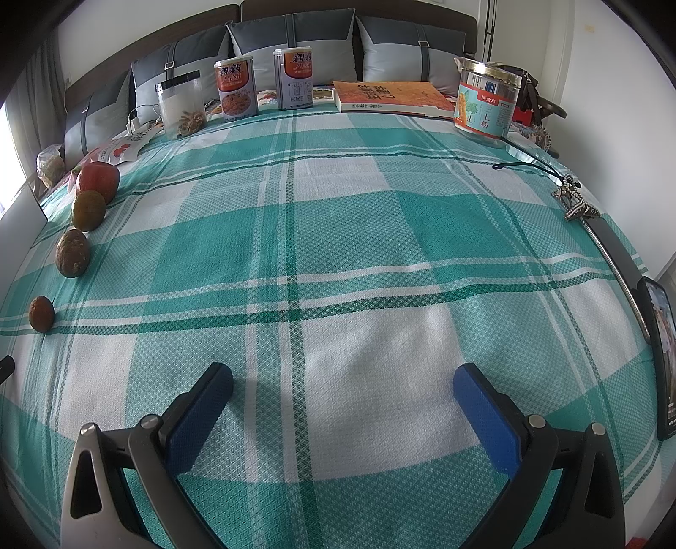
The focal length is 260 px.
what is distance between the orange book at (391, 96) and the spot at (329, 174)

The orange book at (391, 96) and the spot at (329, 174) sit about 28.7 cm from each other.

what is distance between the spot at (307, 109) and the round labelled canister at (486, 102)

The spot at (307, 109) and the round labelled canister at (486, 102) sit about 28.6 cm from each other.

what is distance between the spot at (514, 286) and the spot at (256, 382)

The spot at (514, 286) and the spot at (256, 382) sit about 15.6 cm from each other.

